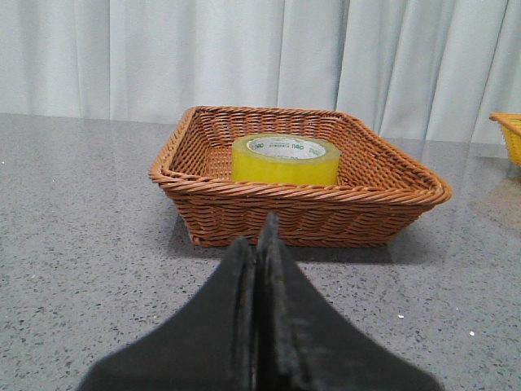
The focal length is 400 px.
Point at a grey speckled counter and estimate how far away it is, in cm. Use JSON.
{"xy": [82, 270], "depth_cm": 29.5}
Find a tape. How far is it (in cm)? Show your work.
Location: (285, 159)
Endpoints: (232, 156), (339, 162)
Size in the image = sqrt((339 - 232)^2 + (162 - 156)^2) = 107 px
Actual size ≈ 10.4 cm
Depth = focal length * actual size / size in the image = 400 * 10.4 / 107 = 38.9 cm
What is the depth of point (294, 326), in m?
0.072
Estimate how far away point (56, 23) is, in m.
0.709
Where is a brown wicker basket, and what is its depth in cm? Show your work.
Location: (301, 213)
Endpoints: (150, 176), (438, 176)
Size in the image = 438 - 150 = 288 px
Actual size ≈ 24.2 cm
Depth = focal length * actual size / size in the image = 400 * 24.2 / 288 = 33.6 cm
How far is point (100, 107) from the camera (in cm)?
76.5
